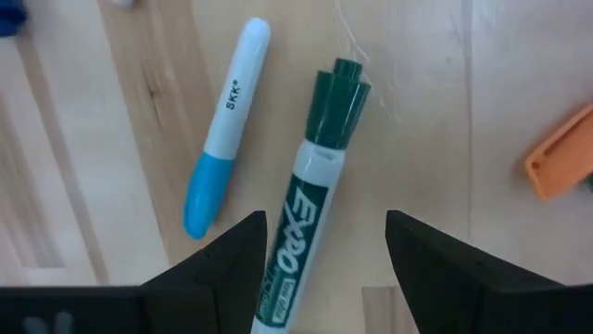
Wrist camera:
**If a push sent the blue marker near <210, 176> sliding away from the green-capped marker near <340, 93>, which direction would it head from the camera's viewpoint, right or left?**
Left

**When pixel columns are numbered from the left, which object has the smaller column index, the green-capped marker near <340, 93> or the blue marker near <210, 176>?**
The blue marker

**Scanning upward from the bottom edge of the image, which of the blue marker near <210, 176> or the green-capped marker near <340, 93> do you hit last?**
The green-capped marker

